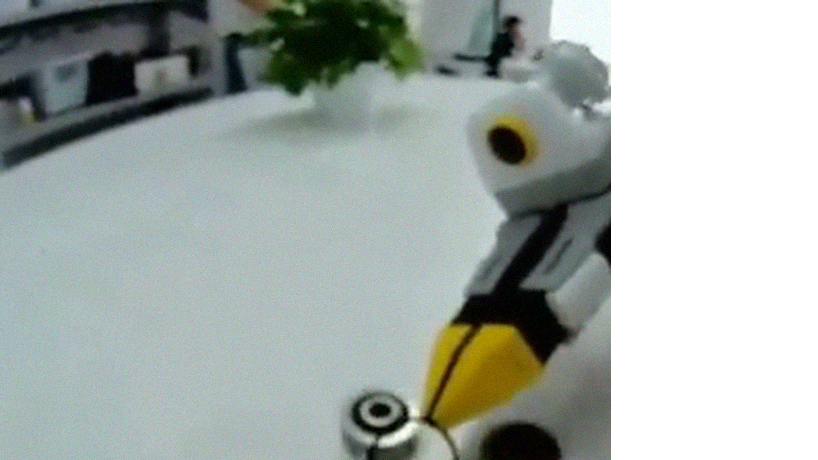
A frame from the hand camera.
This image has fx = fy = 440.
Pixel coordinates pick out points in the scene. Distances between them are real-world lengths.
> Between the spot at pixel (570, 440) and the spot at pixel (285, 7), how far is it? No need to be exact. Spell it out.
Thirty-six inches.
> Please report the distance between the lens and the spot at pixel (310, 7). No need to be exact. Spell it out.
Thirty-two inches.
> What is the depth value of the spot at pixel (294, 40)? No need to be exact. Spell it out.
Thirty-two inches.
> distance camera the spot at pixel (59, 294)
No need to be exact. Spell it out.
Fifteen inches.
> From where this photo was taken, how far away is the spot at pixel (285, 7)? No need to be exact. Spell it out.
Thirty-four inches.
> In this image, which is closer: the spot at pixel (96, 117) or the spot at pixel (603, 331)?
The spot at pixel (603, 331).
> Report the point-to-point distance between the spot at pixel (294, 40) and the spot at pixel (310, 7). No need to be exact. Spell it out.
Three inches.
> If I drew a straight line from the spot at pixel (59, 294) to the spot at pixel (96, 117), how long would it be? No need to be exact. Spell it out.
Eighty-eight inches.
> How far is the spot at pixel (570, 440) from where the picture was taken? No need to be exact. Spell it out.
Eight inches.
